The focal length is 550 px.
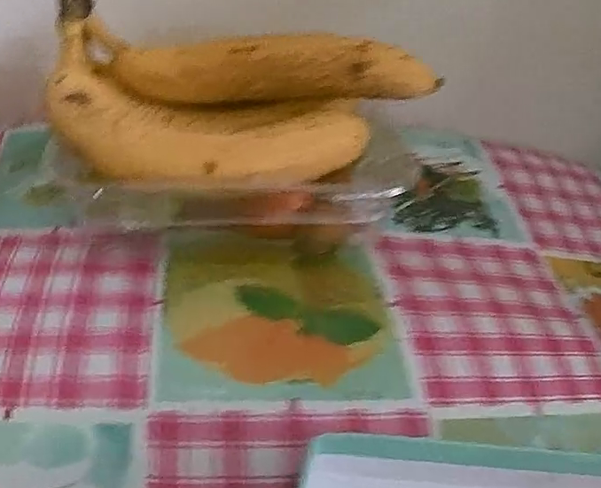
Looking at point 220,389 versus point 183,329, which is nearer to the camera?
point 220,389

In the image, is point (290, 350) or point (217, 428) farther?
point (290, 350)

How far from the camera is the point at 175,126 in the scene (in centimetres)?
26.5

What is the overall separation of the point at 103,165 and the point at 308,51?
0.12m

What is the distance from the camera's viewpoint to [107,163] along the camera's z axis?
0.24 m

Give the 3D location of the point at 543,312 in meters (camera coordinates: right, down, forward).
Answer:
(0.148, 0.032, 0.304)

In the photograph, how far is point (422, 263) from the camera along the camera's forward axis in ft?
1.05

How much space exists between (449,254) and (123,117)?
0.20 m

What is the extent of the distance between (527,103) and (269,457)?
0.38 meters

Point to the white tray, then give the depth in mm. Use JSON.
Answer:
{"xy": [446, 464], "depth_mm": 204}

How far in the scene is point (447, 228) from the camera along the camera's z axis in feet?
1.16

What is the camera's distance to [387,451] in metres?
0.20

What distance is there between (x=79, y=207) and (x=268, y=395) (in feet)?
0.42

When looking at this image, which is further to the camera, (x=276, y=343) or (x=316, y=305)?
(x=316, y=305)

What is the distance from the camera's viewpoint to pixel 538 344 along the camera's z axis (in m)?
0.28

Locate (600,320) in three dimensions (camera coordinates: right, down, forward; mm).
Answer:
(195, 34, 310)

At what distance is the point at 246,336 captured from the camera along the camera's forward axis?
0.25 meters

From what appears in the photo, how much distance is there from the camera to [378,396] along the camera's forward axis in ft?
0.78
